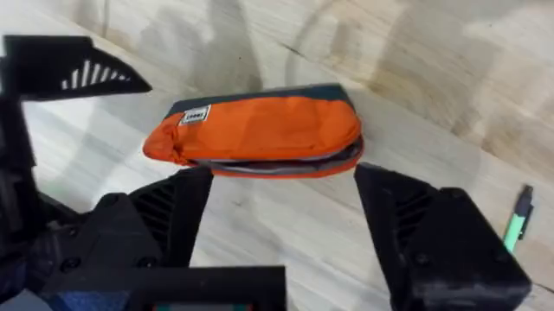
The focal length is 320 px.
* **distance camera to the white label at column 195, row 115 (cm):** 33.0
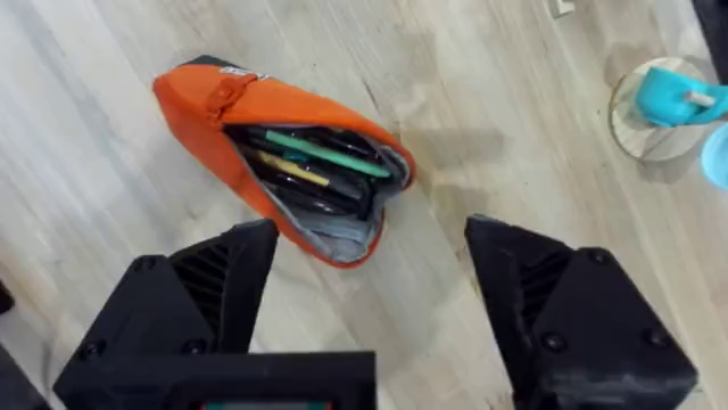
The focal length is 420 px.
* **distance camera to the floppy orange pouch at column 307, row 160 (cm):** 37.4
